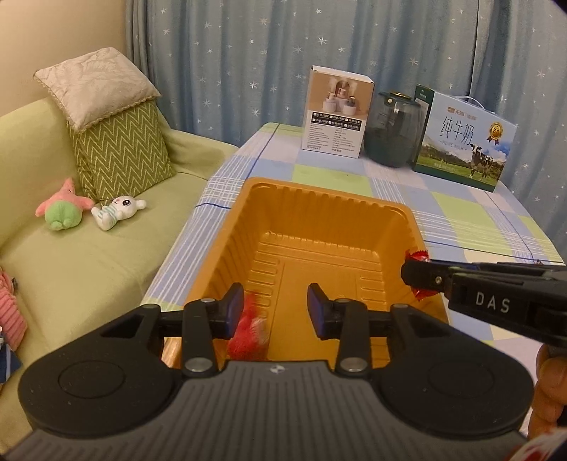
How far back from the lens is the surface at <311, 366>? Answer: Estimated at 0.060 m.
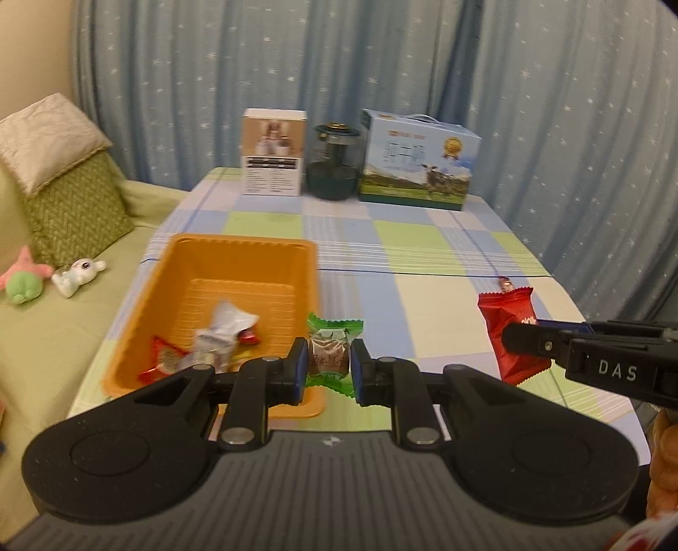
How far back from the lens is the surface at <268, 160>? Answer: Estimated at 0.658 m.
